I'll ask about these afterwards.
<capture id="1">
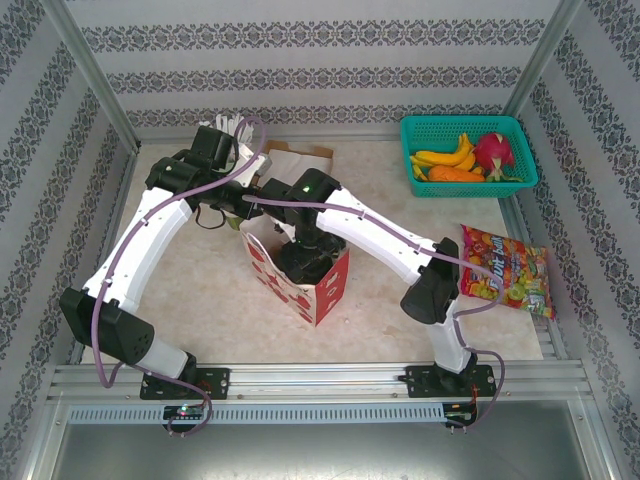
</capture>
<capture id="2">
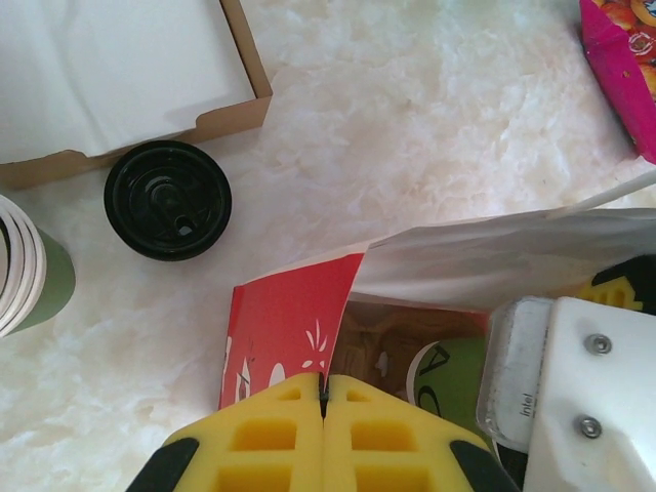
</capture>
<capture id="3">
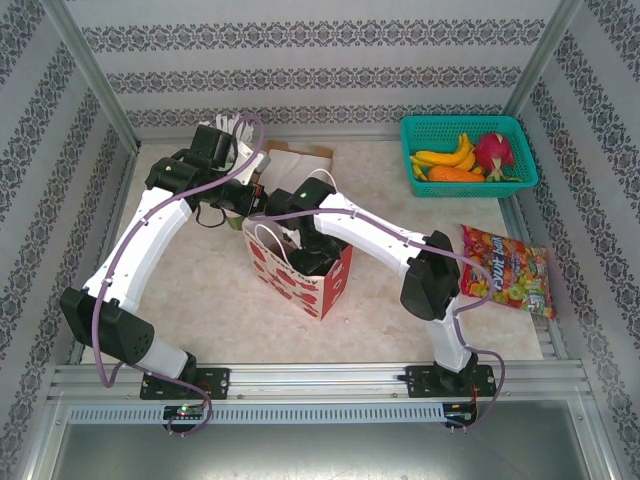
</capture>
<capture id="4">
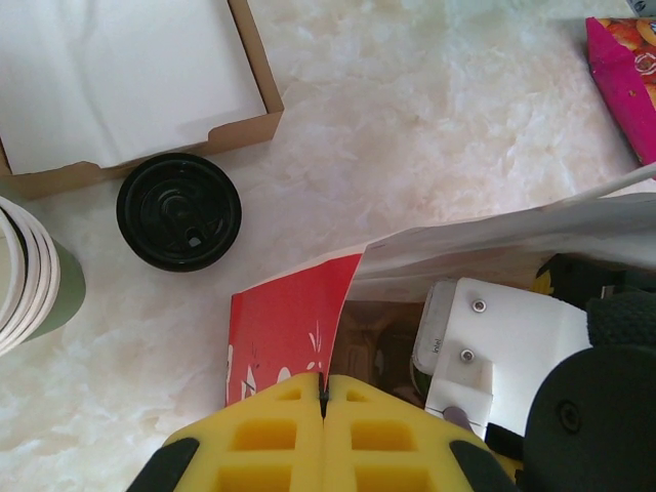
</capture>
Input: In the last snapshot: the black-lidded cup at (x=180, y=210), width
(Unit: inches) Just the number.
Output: 3.5
